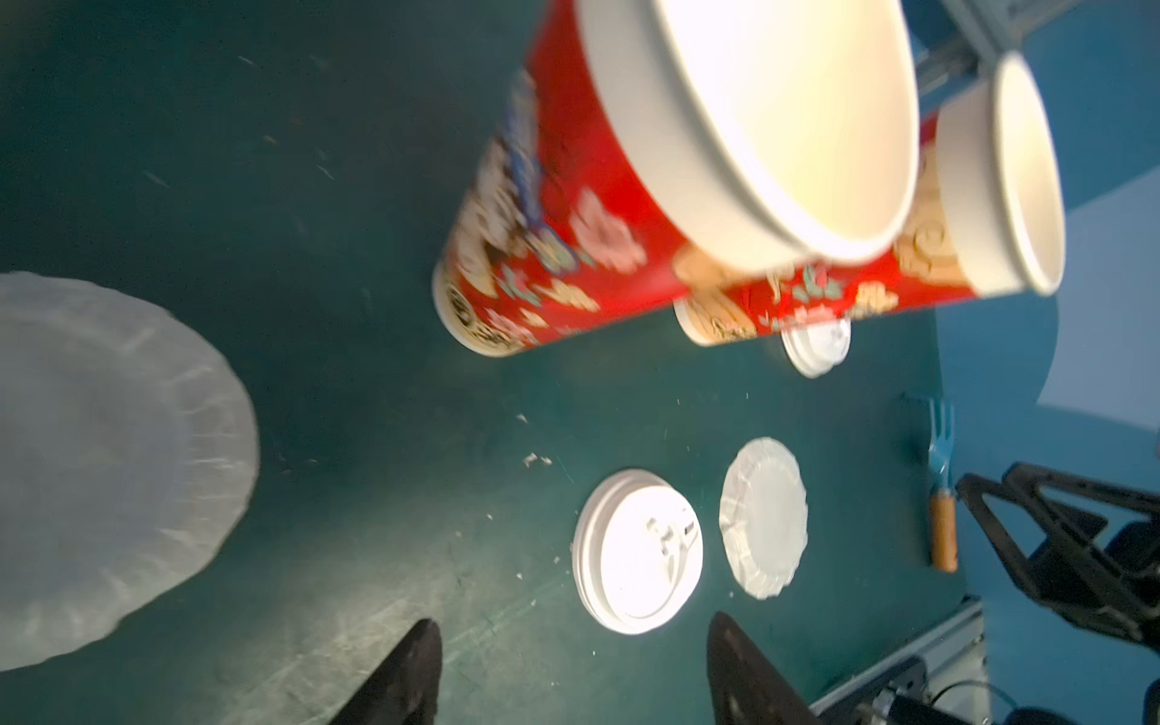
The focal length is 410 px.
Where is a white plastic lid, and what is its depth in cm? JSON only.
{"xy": [638, 547], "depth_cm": 23.5}
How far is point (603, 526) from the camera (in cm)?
22.8
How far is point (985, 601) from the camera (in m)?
0.522
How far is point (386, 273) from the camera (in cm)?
18.9
